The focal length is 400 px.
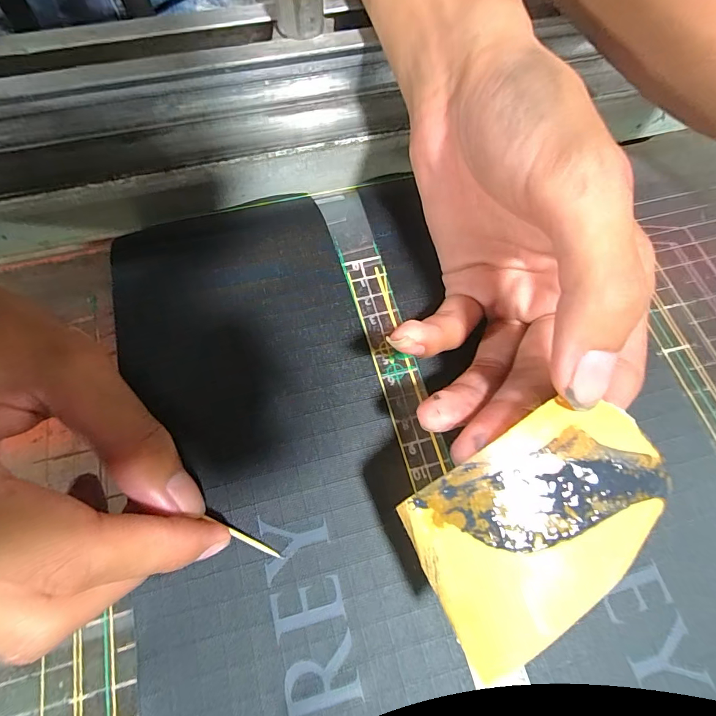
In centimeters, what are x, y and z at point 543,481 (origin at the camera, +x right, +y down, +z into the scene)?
(5.0, 3.3, 10.8)

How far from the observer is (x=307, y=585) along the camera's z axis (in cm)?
14.5

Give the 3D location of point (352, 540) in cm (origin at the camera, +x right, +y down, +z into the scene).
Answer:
(-0.2, 6.7, 15.0)

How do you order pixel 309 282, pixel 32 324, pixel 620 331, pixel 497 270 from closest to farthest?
pixel 620 331, pixel 32 324, pixel 497 270, pixel 309 282

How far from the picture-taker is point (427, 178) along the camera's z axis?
0.163 m

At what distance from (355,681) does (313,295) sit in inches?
5.84

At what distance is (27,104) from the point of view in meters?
0.197

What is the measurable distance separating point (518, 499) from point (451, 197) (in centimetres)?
11.5

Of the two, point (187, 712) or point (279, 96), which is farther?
point (279, 96)

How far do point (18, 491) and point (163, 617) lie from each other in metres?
0.072

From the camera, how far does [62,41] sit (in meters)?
0.210

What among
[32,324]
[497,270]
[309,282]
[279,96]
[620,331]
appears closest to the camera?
[620,331]

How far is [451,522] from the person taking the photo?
0.110 metres

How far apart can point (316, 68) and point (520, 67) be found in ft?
0.463

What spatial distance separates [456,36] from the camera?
147 millimetres

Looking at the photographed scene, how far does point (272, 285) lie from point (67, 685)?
0.533ft

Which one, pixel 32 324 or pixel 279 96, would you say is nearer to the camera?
pixel 32 324

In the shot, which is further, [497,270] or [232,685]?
[497,270]

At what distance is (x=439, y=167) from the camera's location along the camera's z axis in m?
0.156

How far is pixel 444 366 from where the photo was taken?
176 mm

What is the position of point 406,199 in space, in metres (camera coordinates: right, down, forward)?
(0.025, -0.081, 0.207)

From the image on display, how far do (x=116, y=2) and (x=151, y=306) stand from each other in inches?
15.88

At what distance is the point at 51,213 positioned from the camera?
21.7cm
